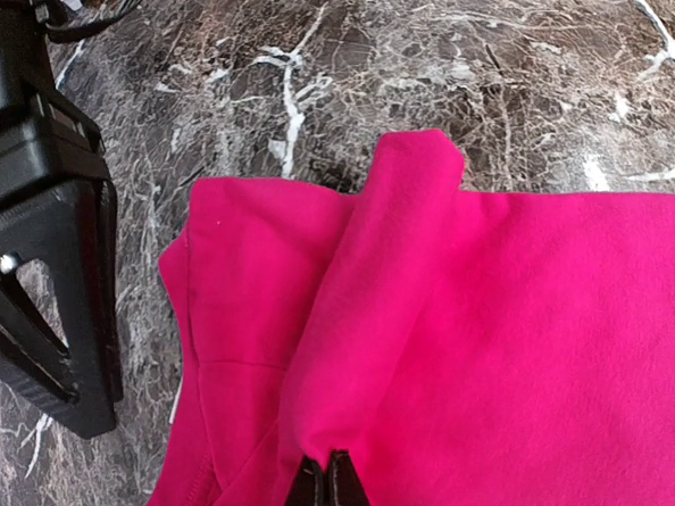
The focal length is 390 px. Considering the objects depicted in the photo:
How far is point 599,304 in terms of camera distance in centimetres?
12.2

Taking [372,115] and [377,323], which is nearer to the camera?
[377,323]

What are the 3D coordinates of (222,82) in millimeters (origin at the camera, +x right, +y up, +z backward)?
(-66, 99, -204)

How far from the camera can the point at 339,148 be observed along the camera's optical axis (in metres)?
0.172

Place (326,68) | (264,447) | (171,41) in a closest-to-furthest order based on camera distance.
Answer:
(264,447) → (326,68) → (171,41)

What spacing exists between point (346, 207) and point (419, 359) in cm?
6.5

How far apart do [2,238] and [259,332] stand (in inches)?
4.07

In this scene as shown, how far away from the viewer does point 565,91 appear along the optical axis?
0.491 ft

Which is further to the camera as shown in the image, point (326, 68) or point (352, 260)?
point (326, 68)

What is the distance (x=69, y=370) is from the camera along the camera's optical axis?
0.311ft

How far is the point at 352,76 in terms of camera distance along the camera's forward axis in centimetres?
18.1

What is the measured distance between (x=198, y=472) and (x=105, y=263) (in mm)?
106

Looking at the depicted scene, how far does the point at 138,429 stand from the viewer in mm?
162

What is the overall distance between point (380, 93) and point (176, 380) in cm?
16.5

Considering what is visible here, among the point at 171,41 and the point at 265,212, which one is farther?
the point at 171,41

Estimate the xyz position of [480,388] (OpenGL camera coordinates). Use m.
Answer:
(0.051, -0.047, -0.126)

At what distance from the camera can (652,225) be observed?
4.84 inches

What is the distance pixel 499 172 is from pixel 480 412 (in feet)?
0.308

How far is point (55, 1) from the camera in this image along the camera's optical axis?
82mm

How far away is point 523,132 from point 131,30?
0.304 metres

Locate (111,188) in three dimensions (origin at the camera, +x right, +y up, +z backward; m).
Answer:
(-0.058, 0.017, -0.089)

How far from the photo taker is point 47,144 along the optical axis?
6.0cm

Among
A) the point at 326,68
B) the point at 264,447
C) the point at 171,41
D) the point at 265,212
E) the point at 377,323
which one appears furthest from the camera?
the point at 171,41
